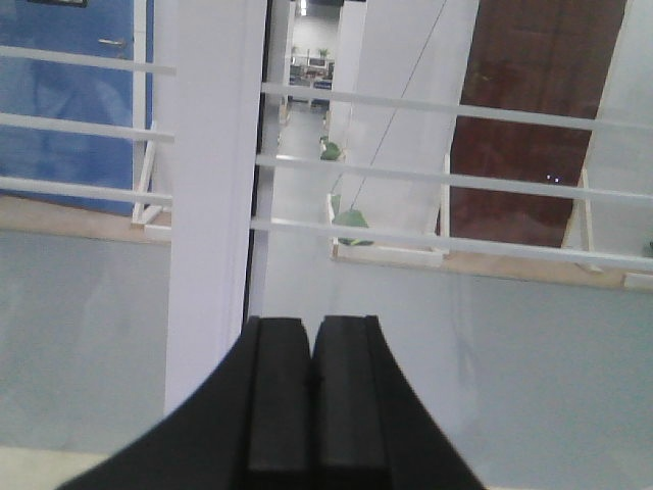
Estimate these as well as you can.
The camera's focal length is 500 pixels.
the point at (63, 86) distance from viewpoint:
51.6 cm.
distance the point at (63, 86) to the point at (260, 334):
50.5 cm.
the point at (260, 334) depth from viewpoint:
10.4 cm.
